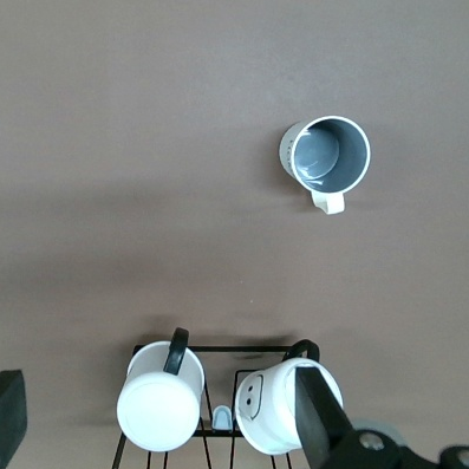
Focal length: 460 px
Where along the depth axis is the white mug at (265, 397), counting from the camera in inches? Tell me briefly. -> Relative to the camera, the white mug at (265, 397) sits at a depth of 19 inches.
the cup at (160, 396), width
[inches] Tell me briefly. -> The cup at (160, 396) is roughly 3 inches across.
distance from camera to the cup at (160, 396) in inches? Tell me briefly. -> The distance from the camera to the cup at (160, 396) is 18 inches.
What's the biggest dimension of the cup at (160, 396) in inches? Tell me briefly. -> The longest measurement of the cup at (160, 396) is around 5 inches.
